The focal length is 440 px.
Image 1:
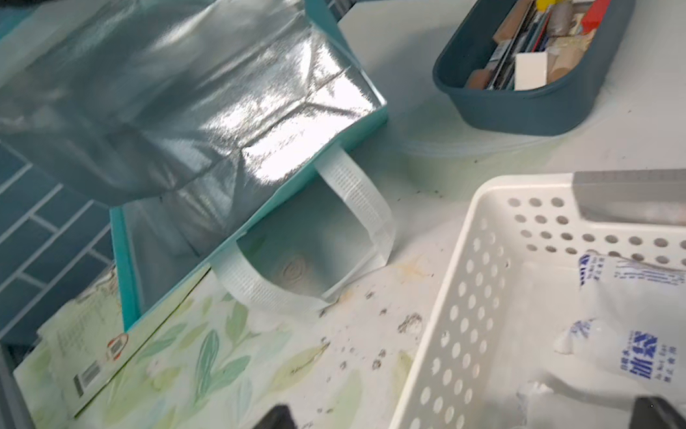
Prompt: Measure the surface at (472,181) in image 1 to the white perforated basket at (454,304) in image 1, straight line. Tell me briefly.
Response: ~17.8 cm

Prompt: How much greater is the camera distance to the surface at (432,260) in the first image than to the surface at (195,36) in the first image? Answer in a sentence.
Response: The surface at (432,260) in the first image is farther by 6.1 cm.

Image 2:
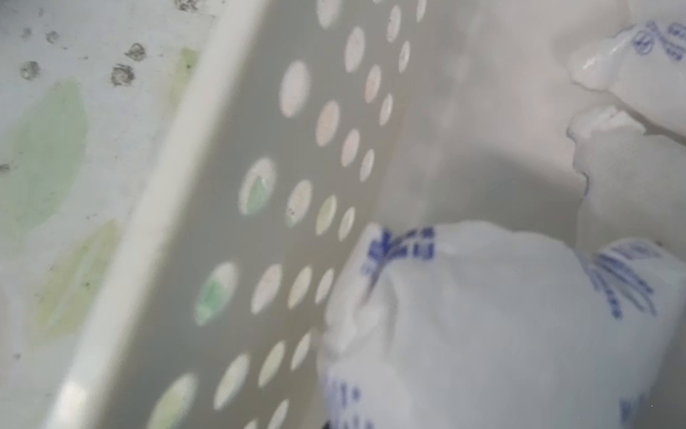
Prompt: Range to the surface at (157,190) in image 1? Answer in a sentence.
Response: I'd estimate 37.3 cm.

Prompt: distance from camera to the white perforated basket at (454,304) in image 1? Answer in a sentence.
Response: That's 26.7 cm.

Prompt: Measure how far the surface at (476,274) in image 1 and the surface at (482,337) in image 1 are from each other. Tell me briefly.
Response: 4.3 cm

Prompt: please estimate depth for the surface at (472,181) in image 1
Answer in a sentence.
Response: The surface at (472,181) in image 1 sits about 41.5 cm away.

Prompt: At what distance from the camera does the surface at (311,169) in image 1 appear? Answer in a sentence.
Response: Its depth is about 37.0 cm.

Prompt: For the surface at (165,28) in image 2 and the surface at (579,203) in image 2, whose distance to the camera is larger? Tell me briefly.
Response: The surface at (165,28) in image 2, I'd say.

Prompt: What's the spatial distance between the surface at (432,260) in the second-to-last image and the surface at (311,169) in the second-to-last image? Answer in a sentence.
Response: I get 12.7 cm.

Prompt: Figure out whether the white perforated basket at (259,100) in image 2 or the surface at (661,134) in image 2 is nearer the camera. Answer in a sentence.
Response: The white perforated basket at (259,100) in image 2 sits closer.

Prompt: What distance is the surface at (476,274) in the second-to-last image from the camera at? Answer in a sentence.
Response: I'd estimate 28.3 cm.

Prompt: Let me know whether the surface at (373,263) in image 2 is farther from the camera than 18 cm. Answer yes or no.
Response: No.

